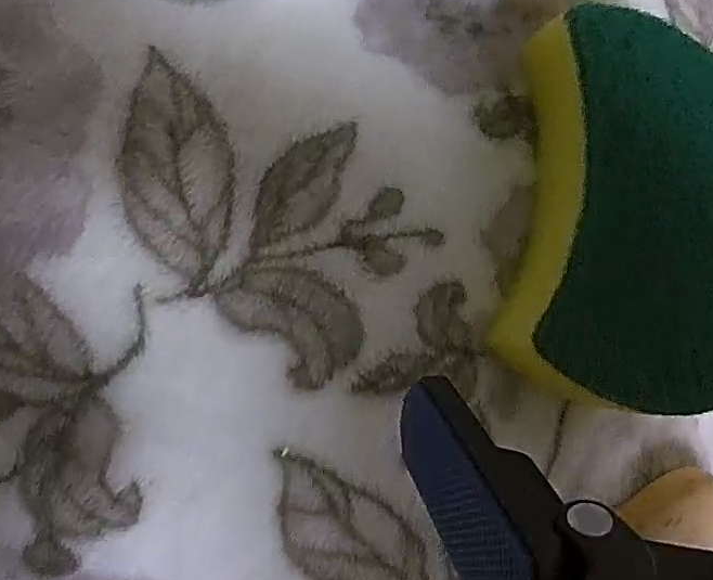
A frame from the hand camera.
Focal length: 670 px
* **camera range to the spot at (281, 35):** 15.0 centimeters
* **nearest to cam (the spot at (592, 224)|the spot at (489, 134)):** the spot at (592, 224)
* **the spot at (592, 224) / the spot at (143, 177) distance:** 10.0 centimeters
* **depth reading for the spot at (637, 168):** 14.9 centimeters
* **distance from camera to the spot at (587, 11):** 14.9 centimeters
